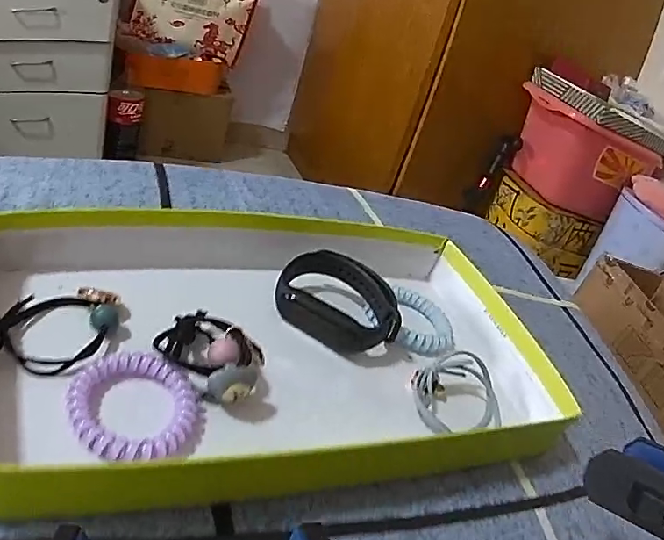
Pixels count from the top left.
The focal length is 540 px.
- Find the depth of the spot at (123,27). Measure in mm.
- The camera is 1371 mm from the spot at (123,27).
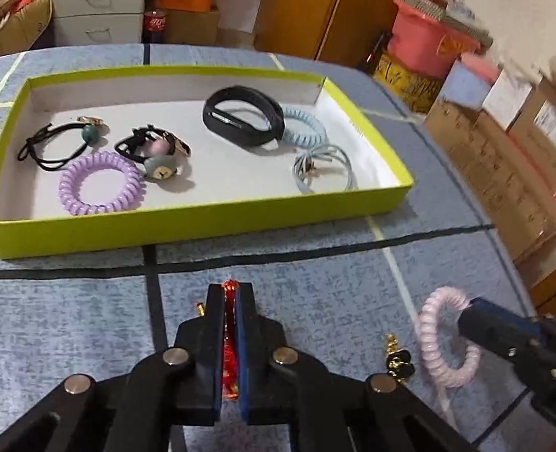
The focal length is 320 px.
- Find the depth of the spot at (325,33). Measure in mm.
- The camera is 940 mm from the spot at (325,33).
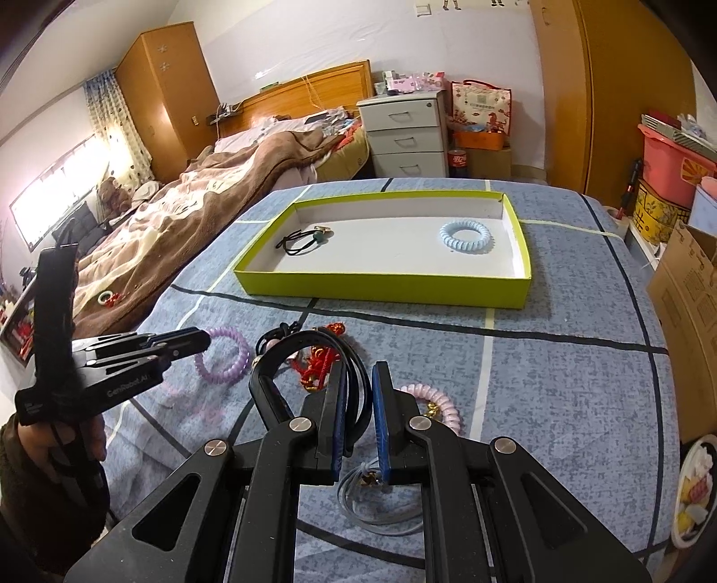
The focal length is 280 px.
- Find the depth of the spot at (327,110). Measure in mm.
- The camera is 1405 mm from the spot at (327,110).
